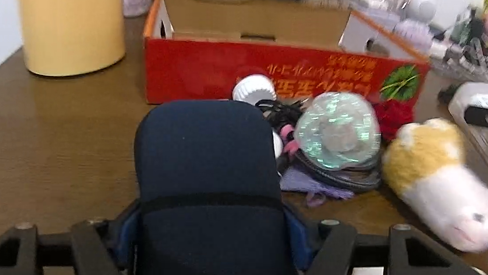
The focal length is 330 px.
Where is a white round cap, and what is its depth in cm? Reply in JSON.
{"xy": [252, 88], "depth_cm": 30.0}
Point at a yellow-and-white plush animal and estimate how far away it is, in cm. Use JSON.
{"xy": [439, 180], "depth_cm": 19.9}
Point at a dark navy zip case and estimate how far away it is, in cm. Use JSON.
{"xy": [207, 189], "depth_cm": 12.5}
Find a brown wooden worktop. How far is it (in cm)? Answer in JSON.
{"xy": [36, 144], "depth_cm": 26.3}
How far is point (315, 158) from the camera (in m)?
0.232
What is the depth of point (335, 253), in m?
0.082
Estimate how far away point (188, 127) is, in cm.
14.0
